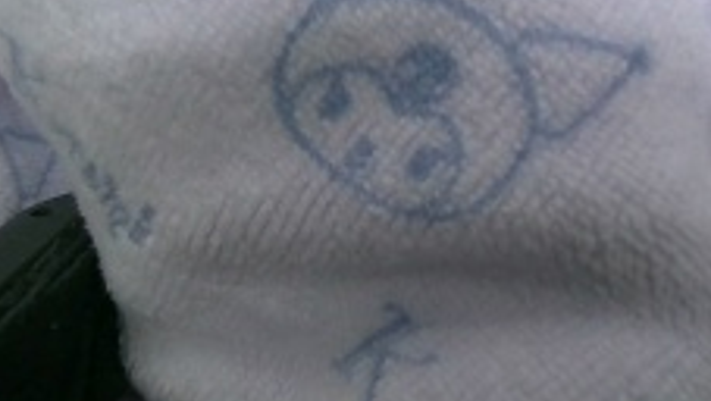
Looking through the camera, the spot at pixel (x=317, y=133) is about 2.4 inches away.
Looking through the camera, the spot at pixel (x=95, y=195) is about 2.8 inches away.
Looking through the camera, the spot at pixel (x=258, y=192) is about 2.5 inches away.
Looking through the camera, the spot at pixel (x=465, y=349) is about 2.7 inches away.
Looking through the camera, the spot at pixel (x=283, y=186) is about 2.5 inches away.
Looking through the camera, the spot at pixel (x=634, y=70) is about 2.3 inches away.
